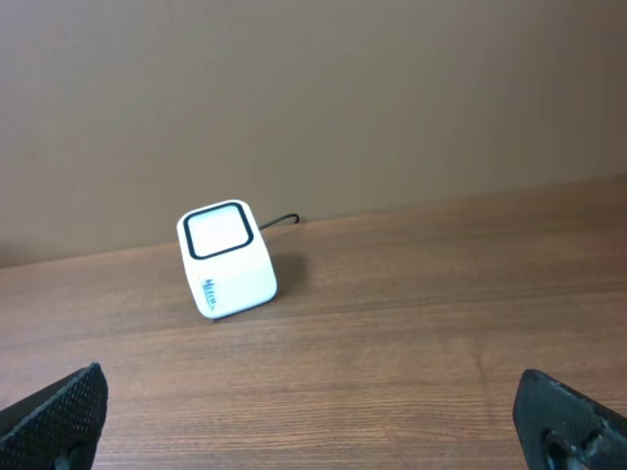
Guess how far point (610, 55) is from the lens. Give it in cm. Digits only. 51.1
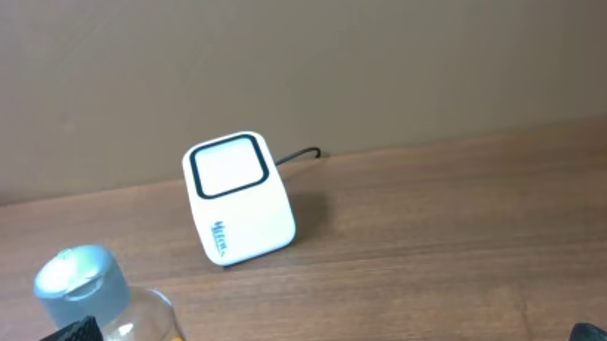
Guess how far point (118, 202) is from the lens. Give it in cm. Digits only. 66.9
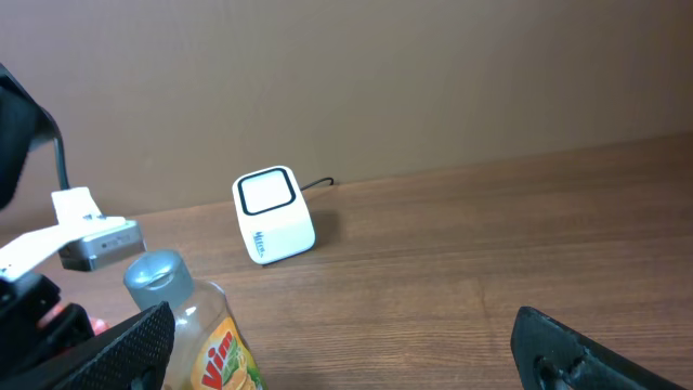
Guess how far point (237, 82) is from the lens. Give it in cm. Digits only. 58.1
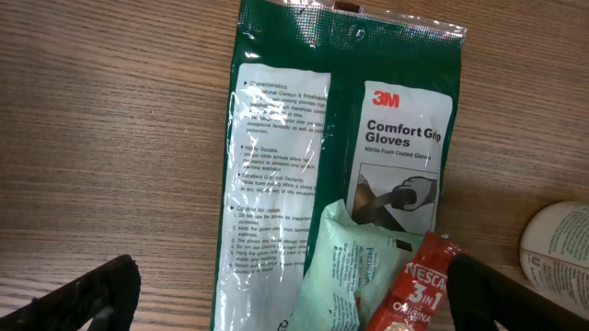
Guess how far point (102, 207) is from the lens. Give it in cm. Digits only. 16.9
